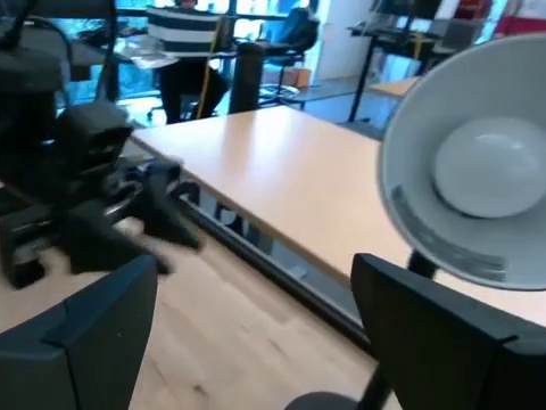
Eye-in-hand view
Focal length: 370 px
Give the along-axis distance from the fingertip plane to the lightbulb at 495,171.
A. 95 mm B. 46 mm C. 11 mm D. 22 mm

A.

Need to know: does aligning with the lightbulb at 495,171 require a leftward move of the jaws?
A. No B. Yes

A.

